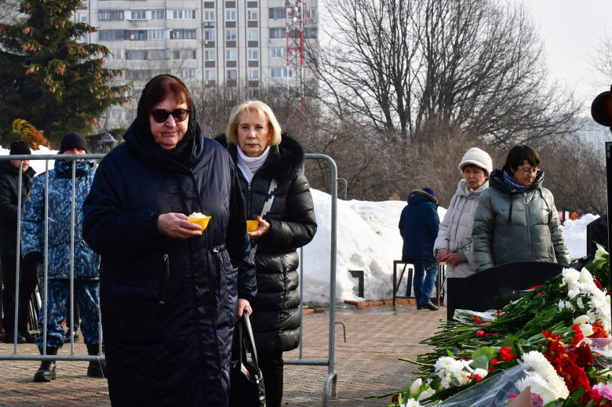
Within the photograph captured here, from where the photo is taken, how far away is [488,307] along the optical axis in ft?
17.0

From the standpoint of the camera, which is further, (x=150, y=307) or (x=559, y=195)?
(x=559, y=195)

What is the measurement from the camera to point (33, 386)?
23.8 ft

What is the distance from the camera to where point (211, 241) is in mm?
3791

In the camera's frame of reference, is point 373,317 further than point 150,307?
Yes

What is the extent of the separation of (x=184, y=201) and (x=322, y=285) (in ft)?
38.4

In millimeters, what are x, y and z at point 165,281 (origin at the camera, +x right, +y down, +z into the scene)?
(-533, 297, 3666)

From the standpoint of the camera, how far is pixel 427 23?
4372 cm

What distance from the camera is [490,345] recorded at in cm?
337

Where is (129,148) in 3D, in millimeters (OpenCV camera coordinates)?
(-703, -218, 3850)

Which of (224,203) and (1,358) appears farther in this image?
(1,358)

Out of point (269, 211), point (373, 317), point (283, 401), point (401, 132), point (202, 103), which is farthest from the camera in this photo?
point (202, 103)

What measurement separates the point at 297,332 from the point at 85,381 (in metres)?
2.79

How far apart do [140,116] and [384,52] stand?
4131 cm

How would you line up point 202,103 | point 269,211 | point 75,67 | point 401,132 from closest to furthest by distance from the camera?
point 269,211 → point 75,67 → point 401,132 → point 202,103

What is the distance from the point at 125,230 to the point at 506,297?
7.73 feet

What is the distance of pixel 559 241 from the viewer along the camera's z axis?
7109mm

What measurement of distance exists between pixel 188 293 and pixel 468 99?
138ft

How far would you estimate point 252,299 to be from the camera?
13.5ft

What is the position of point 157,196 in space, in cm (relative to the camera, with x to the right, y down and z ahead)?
(-58, -3, 377)

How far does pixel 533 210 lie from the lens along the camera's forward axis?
271 inches

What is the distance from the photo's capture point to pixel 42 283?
8.09 metres

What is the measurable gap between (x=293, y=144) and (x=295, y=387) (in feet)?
8.40
